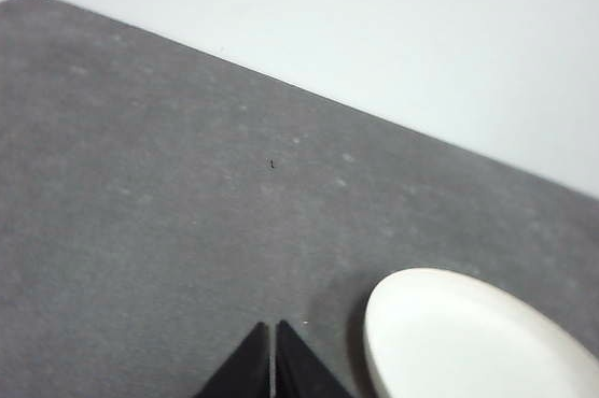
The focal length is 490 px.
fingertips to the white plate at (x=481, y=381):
10 in
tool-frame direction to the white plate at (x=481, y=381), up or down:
down
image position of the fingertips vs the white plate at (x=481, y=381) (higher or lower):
higher
